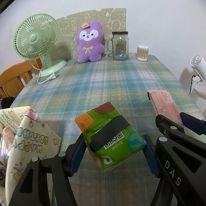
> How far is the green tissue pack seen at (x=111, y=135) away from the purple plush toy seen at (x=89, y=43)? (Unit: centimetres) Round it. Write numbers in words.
forty-three centimetres
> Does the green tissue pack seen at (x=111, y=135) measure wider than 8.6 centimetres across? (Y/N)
N
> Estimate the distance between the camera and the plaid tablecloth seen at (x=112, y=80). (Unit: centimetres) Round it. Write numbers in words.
thirty centimetres
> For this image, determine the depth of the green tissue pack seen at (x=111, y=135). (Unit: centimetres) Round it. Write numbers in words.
ten centimetres
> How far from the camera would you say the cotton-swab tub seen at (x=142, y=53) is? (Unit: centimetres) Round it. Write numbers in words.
thirty-nine centimetres
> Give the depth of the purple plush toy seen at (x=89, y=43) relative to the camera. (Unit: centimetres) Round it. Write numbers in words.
thirty-six centimetres
